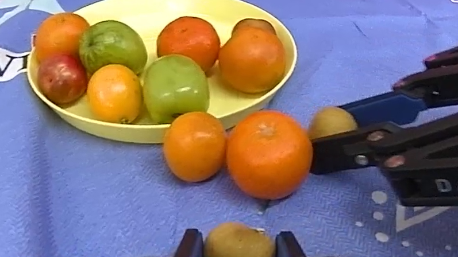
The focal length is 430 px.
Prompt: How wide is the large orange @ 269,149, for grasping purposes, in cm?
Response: Around 3.9 cm, I'd say.

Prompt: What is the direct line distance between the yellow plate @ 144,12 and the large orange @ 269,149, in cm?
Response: 22.2 cm or so.

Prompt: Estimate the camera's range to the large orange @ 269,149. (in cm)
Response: Roughly 18.9 cm from the viewpoint.

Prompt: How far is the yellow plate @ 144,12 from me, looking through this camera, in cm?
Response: The camera is 35.4 cm from the yellow plate @ 144,12.

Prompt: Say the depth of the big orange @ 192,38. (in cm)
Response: It's 26.7 cm away.

